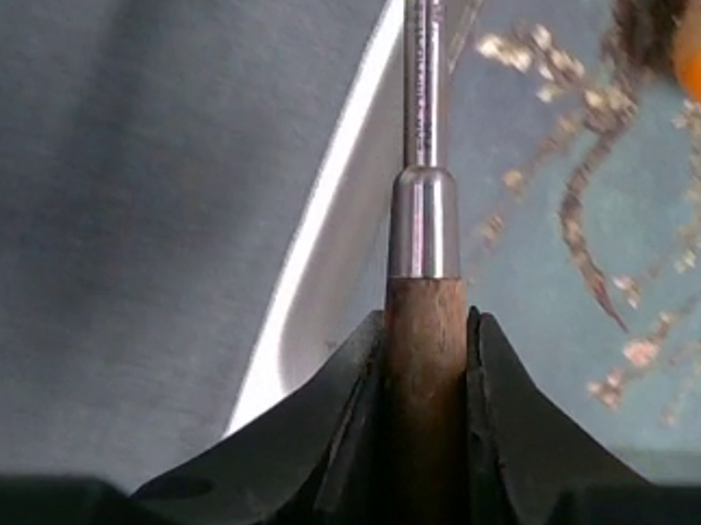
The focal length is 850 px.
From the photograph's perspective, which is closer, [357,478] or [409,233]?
[357,478]

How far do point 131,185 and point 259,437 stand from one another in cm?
11.7

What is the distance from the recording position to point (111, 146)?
192 millimetres

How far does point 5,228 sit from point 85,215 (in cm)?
1.6

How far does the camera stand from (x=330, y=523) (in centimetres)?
7.6

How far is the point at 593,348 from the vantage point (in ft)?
0.942

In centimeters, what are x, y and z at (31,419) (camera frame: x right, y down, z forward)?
(-7.5, 3.7, 21.4)

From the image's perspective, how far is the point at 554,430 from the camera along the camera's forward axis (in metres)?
0.091

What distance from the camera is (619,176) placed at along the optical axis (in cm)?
25.5

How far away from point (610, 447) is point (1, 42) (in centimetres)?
24.7

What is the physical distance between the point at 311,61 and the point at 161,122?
36 mm

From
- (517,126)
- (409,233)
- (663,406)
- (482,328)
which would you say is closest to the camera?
(409,233)

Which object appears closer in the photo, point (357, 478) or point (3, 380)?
point (357, 478)

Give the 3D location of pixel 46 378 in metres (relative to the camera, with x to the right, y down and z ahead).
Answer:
(-0.070, 0.027, 0.211)

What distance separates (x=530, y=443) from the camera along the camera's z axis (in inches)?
3.47

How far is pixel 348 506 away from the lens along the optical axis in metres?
0.086

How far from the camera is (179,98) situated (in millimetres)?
192

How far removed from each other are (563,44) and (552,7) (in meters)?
0.011

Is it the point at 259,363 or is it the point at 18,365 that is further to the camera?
the point at 259,363

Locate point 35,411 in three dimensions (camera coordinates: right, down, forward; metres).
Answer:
(-0.074, 0.035, 0.213)

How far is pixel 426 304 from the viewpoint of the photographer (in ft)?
0.367

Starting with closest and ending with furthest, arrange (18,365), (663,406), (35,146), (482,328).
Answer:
(482,328)
(35,146)
(18,365)
(663,406)

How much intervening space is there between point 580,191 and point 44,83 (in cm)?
15.0
